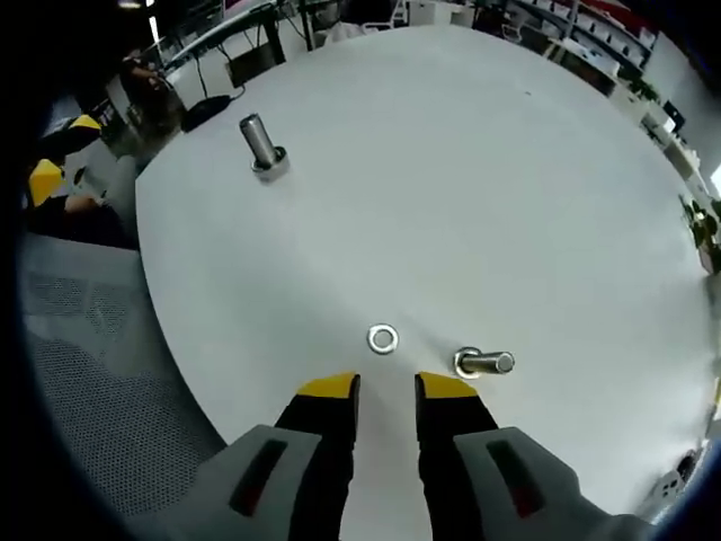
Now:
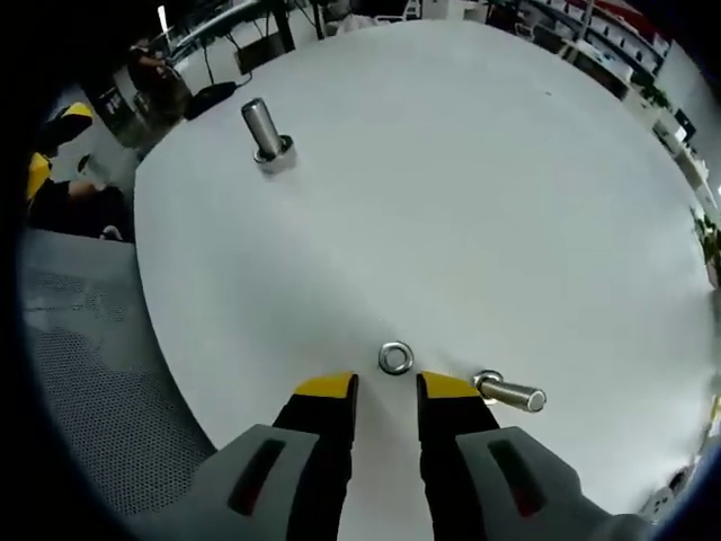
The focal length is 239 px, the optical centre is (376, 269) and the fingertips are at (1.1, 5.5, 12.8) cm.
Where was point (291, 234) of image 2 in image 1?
[286, 236]
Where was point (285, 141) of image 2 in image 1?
[279, 152]
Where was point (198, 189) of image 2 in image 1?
[199, 198]
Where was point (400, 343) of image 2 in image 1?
[387, 326]
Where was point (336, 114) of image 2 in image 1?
[325, 125]
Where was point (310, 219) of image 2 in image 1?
[303, 222]
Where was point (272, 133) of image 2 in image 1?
[267, 145]
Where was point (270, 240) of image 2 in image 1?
[268, 242]
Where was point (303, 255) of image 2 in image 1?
[298, 254]
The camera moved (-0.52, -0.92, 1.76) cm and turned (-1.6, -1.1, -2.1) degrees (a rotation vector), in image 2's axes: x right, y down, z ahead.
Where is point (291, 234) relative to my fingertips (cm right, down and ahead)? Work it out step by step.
Same point in image 1: (286, 236)
Lens distortion: small
Corrected for the turn = (286, 236) rotated by (1.6, 1.1, 2.1) degrees = (292, 226)
Disparity in y = 226 - 234 = -8 px, too small to triangulate
Estimated depth: about 15.9 cm
Right of the camera: about -5.9 cm
Down from the camera: about -2.4 cm
Offset = (right, down, depth) - fingertips = (-5.9, -2.4, 15.9) - (1.1, 5.5, 12.8) = (-7.0, -7.9, 3.1) cm
Would the fingertips close on that exact spot? no
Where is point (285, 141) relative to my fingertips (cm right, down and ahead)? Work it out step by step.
Same point in image 1: (279, 152)
Lens distortion: too large to triangulate
Estimated depth: about 17.3 cm
Right of the camera: about -7.8 cm
Down from the camera: about -11.0 cm
Offset = (right, down, depth) - fingertips = (-7.8, -11.0, 17.3) - (1.1, 5.5, 12.8) = (-8.9, -16.5, 4.5) cm
Would the fingertips close on that exact spot? no
